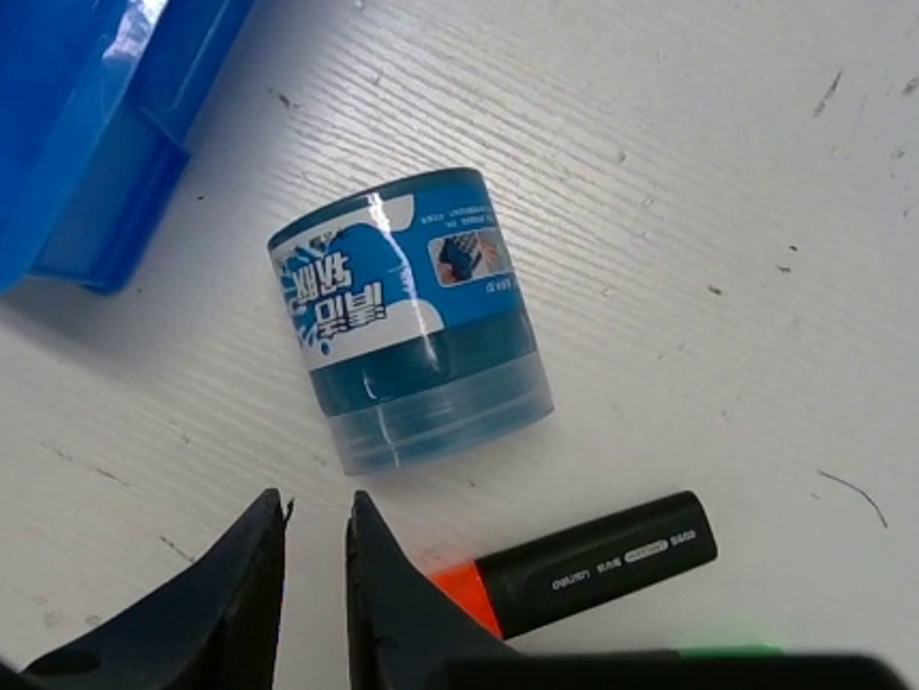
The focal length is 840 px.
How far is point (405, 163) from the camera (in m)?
0.27
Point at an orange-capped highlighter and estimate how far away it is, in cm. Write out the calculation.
Location: (517, 590)
Edge pixels: (564, 531), (590, 606)
Size in the image = sqrt((590 - 564)^2 + (606 - 531)^2) = 79 px
True size: about 2.5 cm
Depth = focal length * true size / size in the image = 840 * 2.5 / 79 = 26.6 cm
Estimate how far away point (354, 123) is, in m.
0.27
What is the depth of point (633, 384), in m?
0.27
